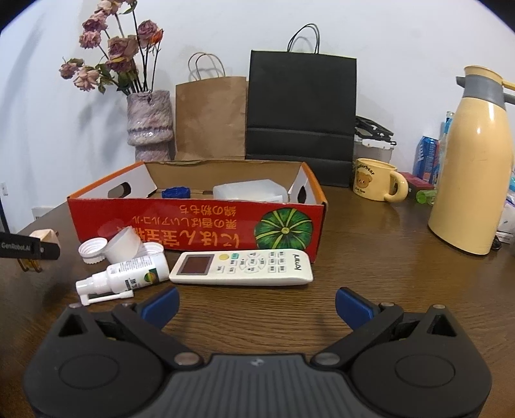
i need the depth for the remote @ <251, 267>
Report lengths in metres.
0.215 m
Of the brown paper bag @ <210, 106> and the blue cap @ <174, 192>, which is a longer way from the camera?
the brown paper bag
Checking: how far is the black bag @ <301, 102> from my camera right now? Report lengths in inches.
18.7 in
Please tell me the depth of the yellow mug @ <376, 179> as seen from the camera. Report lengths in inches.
17.7 in
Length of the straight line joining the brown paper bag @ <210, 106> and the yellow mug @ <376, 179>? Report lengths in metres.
0.436 m
